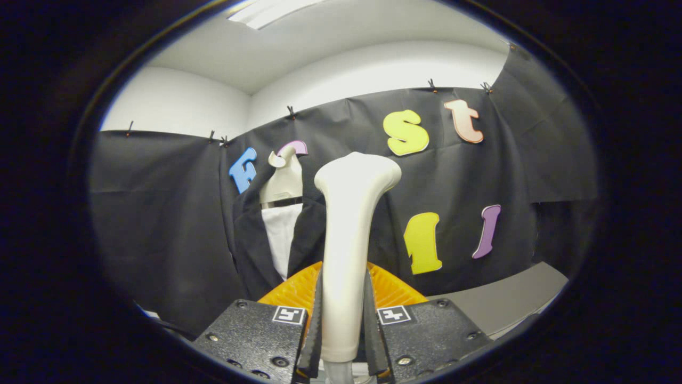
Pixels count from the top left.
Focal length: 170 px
distance from the garment steamer at [348, 235] to the mannequin at [282, 178]:
11.3 in
distance from the white shirt at [279, 235] to the point at [331, 81]:
45.8 in
distance from the point at [288, 95] to the dark jacket at [250, 240]:
49.2 in
